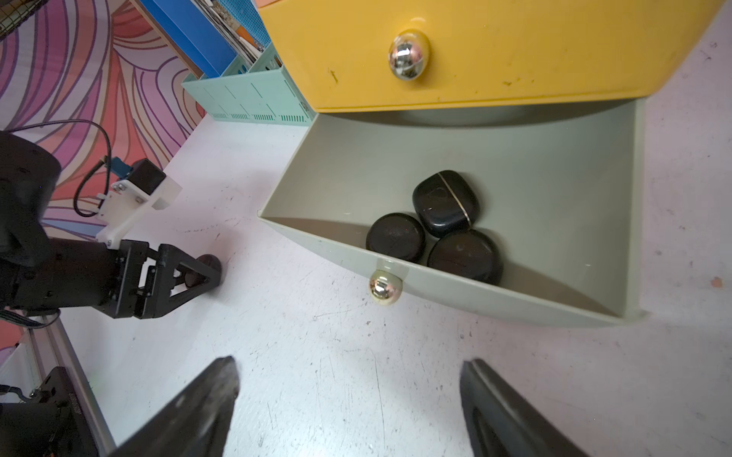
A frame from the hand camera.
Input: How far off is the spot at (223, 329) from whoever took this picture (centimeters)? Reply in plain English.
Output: From where the picture was taken, the spot at (223, 329) is about 29.1 centimeters away.
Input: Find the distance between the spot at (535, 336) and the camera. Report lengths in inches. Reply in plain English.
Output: The z-distance from the camera to the spot at (535, 336) is 6.9 inches.
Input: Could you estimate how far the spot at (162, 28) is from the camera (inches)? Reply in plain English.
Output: The spot at (162, 28) lies at roughly 16.0 inches from the camera.
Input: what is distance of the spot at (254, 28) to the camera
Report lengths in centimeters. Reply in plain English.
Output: The estimated depth of the spot at (254, 28) from the camera is 40.7 centimeters.
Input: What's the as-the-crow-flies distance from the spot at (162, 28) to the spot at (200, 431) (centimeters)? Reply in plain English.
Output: The estimated distance from the spot at (200, 431) to the spot at (162, 28) is 55.0 centimeters.
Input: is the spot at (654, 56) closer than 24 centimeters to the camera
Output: yep
